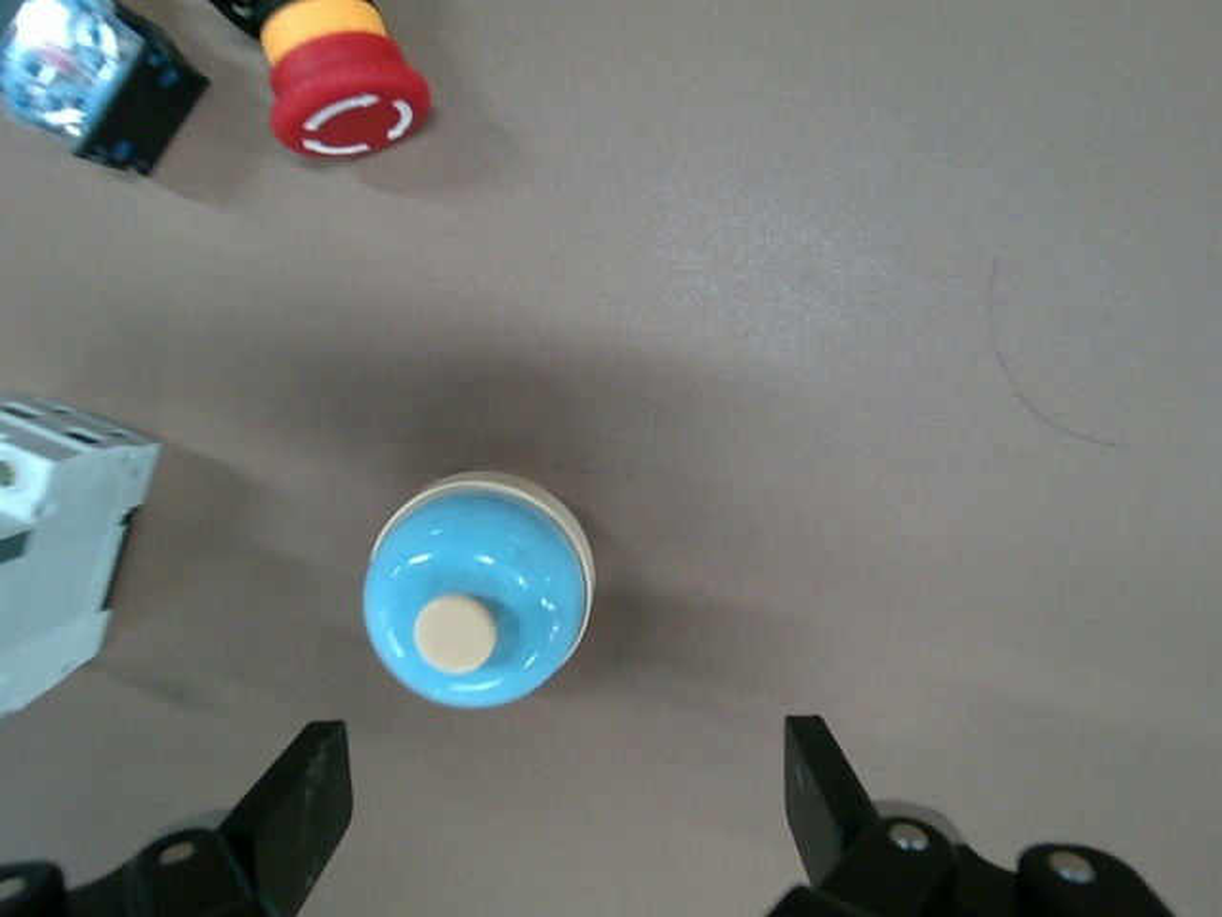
What depth does the camera see the blue bell at x=478, y=593 at? Round it.
Roughly 7 inches from the viewpoint.
The blue bell at x=478, y=593 width? Round it.
I'd say 2 inches.
